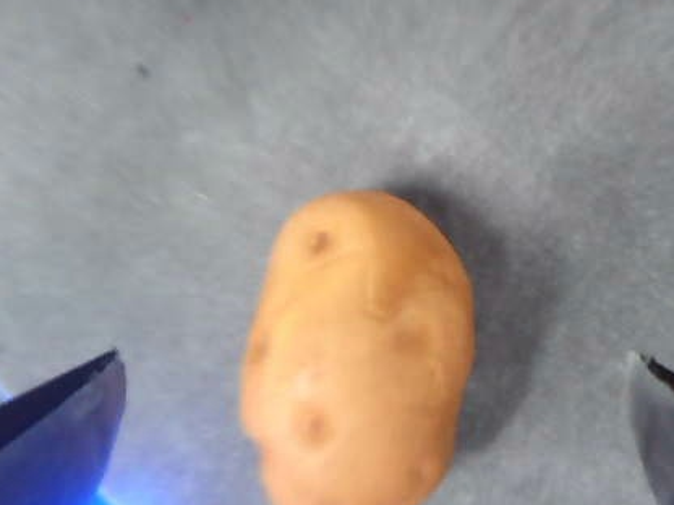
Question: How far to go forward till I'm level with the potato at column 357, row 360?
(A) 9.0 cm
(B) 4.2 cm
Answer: B

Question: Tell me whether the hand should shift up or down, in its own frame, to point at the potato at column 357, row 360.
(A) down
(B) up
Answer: A

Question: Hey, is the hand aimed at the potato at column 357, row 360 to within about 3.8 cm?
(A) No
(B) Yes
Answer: B

